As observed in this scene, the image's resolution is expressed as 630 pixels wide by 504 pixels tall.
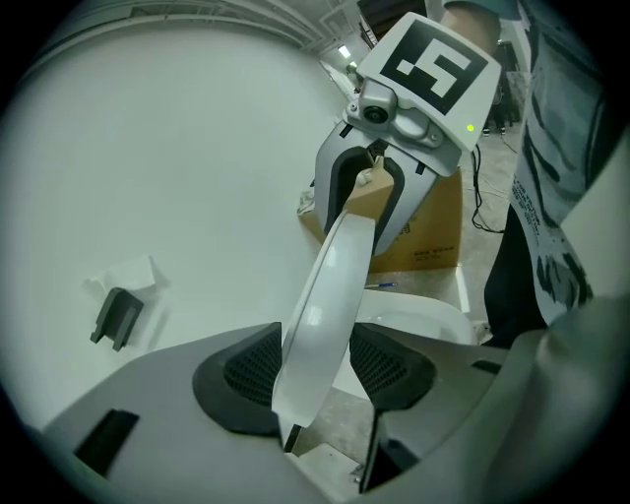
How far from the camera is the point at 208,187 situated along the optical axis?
0.505 metres

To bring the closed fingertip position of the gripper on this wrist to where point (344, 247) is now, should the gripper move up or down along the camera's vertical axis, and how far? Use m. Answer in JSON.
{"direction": "up", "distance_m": 0.056}

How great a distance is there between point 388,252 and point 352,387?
0.717 m

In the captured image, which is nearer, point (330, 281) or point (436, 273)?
point (330, 281)

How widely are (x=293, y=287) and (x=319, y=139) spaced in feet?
4.404

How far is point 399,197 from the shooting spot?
112 millimetres

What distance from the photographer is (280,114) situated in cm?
86.8

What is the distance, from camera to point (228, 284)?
53.2 cm

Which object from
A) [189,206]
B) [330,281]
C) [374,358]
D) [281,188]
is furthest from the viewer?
[281,188]

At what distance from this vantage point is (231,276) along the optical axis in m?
0.546

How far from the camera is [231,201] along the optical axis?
582 millimetres

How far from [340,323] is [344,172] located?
133 mm

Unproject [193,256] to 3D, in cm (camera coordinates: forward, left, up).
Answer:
(44.7, 43.9, -2.0)

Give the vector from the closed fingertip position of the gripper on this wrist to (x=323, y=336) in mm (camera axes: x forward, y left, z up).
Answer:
(-28, 4, 3)

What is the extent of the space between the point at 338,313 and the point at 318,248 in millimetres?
893

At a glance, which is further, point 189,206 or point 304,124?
point 304,124

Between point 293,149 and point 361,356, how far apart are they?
117.4 cm

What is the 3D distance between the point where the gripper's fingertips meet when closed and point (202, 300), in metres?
0.552

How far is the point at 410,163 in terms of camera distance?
0.098m

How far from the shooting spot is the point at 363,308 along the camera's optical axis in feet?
1.644

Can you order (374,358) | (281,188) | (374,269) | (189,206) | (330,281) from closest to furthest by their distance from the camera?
(374,358), (330,281), (189,206), (281,188), (374,269)

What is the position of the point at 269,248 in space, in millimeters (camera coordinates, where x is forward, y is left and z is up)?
(699, 225, 11)

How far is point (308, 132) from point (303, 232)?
37.57 inches

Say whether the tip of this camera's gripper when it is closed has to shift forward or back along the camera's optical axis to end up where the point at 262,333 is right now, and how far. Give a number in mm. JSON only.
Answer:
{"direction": "back", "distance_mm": 41}

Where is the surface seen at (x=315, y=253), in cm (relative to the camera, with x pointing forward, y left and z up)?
(95.1, 0.3, -1.7)

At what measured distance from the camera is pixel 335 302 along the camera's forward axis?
9.0cm

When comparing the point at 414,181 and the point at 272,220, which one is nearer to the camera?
the point at 414,181
